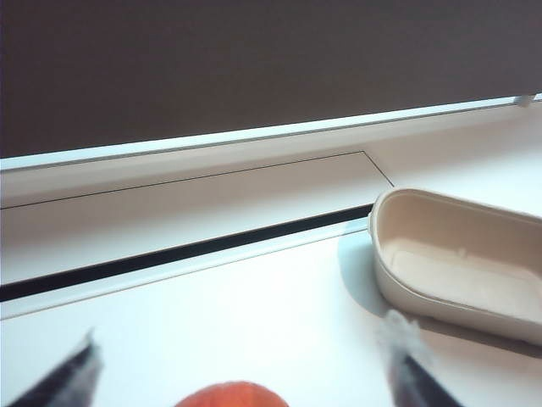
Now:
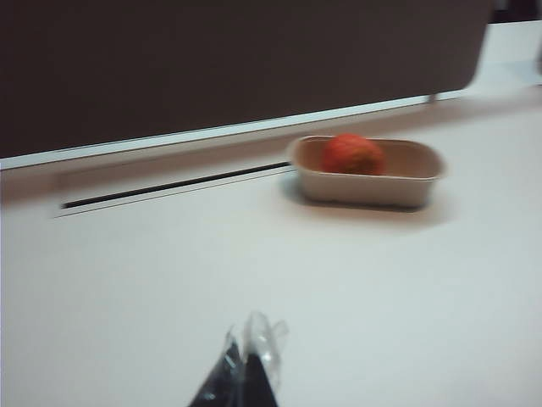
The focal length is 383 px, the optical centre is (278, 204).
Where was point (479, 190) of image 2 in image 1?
out of view
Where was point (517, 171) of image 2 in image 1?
out of view
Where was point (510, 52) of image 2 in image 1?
out of view
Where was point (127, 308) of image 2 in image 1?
out of view
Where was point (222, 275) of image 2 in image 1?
out of view
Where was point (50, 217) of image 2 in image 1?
out of view
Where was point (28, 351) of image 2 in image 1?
out of view
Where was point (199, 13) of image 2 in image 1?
out of view
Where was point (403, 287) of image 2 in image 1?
out of view
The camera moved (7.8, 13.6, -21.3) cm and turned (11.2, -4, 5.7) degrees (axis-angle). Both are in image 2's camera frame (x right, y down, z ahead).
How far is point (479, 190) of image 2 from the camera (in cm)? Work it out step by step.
Same point in image 1: out of view, so can't triangulate
Depth ~ 50.2 cm
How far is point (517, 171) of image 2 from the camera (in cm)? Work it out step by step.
Same point in image 1: out of view, so can't triangulate
Depth ~ 54.5 cm
